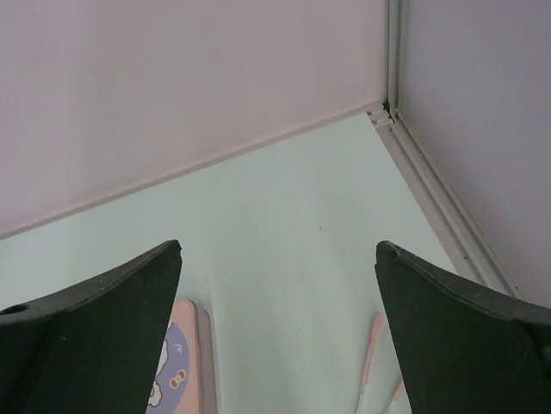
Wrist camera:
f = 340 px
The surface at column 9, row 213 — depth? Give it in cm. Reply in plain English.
The surface at column 9, row 213 lies at roughly 76 cm from the camera.
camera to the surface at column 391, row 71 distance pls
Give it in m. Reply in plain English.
The range from the camera to the surface at column 391, row 71 is 0.67 m.
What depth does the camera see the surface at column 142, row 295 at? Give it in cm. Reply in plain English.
The estimated depth of the surface at column 142, row 295 from the camera is 11 cm.
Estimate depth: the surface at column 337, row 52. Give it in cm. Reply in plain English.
The surface at column 337, row 52 has a depth from the camera of 62 cm.
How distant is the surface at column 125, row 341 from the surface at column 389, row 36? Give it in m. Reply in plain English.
distance from the surface at column 389, row 36 to the surface at column 125, row 341 is roughly 0.67 m
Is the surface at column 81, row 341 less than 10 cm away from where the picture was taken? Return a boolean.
true
